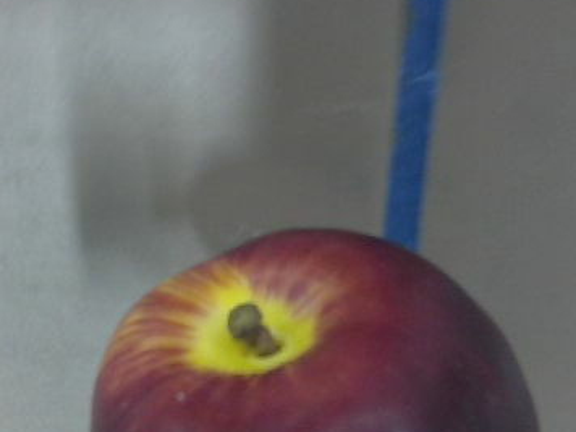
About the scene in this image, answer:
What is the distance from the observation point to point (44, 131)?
0.610 ft

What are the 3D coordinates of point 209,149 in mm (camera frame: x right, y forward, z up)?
(-20, 191, 17)

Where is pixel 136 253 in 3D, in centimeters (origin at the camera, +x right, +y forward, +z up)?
(-4.0, 19.9, -1.0)

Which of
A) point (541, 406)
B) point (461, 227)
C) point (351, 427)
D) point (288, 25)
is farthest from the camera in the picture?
point (541, 406)

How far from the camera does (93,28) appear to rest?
0.178m

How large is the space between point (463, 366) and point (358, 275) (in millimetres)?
26

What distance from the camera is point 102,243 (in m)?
0.197

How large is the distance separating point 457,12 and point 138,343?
11.0 centimetres

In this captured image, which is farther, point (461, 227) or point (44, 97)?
point (461, 227)

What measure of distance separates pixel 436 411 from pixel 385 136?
8.4cm

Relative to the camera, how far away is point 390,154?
0.195 metres

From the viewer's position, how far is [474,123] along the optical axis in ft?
0.637

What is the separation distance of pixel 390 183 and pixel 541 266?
1.94 inches

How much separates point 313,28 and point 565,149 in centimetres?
7.3

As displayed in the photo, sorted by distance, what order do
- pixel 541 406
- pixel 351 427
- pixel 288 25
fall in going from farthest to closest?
pixel 541 406 > pixel 288 25 > pixel 351 427

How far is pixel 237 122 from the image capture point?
0.620 ft

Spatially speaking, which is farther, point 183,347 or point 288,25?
point 288,25

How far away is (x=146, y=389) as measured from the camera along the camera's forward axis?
0.134 metres

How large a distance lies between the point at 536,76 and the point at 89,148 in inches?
4.48

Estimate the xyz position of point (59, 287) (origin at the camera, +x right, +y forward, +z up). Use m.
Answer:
(-0.062, 0.200, -0.019)

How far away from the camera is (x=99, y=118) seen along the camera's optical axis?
0.186 m

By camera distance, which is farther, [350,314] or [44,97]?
[44,97]

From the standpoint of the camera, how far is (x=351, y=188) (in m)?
0.198
